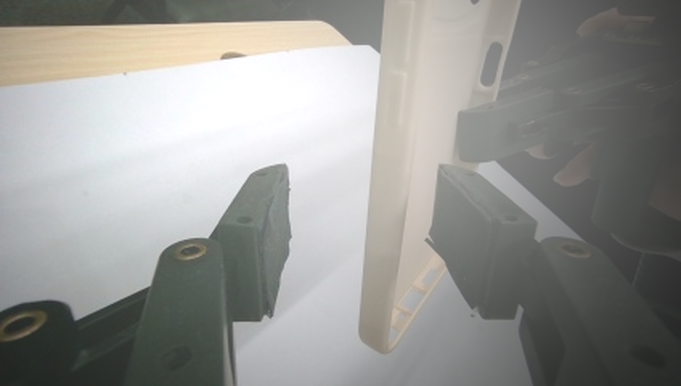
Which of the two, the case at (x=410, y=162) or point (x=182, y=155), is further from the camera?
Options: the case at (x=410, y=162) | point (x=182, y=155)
point (x=182, y=155)
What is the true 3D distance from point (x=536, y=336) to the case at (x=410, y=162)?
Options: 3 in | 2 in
2 in
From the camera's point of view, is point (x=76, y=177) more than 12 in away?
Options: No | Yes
No
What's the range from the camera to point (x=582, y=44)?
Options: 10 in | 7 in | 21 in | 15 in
7 in
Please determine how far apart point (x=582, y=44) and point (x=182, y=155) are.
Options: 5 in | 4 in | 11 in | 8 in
11 in
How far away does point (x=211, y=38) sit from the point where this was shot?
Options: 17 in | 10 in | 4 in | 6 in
17 in
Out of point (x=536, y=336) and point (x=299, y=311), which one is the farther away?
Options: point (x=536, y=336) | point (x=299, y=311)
point (x=299, y=311)
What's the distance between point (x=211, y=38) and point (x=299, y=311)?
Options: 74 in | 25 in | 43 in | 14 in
14 in
